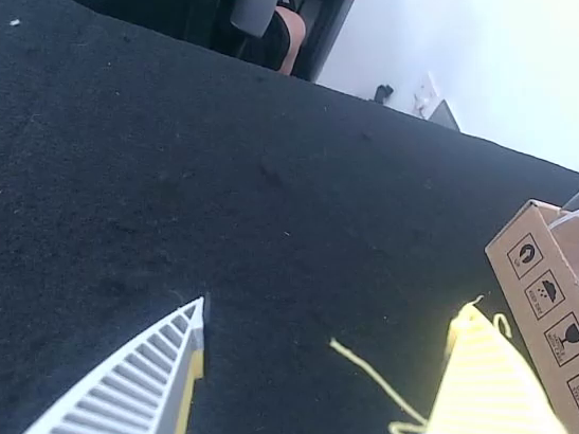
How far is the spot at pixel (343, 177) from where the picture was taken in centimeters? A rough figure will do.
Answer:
37 centimeters
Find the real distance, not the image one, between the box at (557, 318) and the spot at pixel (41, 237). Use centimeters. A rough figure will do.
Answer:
29 centimeters
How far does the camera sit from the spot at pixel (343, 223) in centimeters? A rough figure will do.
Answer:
33 centimeters
